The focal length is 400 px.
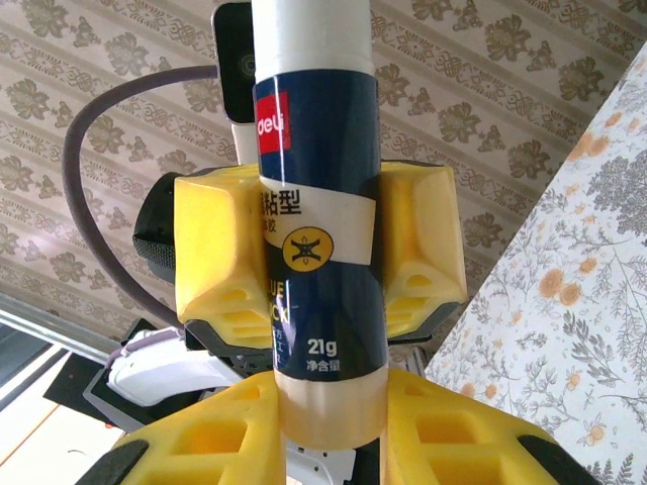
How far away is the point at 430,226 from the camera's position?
0.07 metres

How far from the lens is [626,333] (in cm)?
37.4

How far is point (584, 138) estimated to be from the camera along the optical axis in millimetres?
571

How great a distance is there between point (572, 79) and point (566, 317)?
1.335 ft

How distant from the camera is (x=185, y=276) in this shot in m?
0.09

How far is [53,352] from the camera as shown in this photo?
376.0 cm

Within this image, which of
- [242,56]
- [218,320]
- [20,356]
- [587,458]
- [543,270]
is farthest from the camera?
[20,356]

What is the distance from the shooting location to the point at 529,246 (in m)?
0.59

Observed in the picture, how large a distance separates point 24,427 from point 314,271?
4.61 m

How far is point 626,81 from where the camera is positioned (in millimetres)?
540

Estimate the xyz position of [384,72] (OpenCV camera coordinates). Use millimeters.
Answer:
(94, -276, 637)

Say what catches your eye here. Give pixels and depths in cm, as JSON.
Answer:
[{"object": "dark-blue glue stick", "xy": [318, 202], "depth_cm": 7.0}]

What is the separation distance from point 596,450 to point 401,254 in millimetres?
405

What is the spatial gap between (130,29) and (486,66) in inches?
22.67

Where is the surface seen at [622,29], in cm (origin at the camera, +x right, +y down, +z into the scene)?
(45.5, -32.7, 60.2)

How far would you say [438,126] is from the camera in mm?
660

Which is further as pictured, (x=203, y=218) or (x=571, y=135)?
(x=571, y=135)
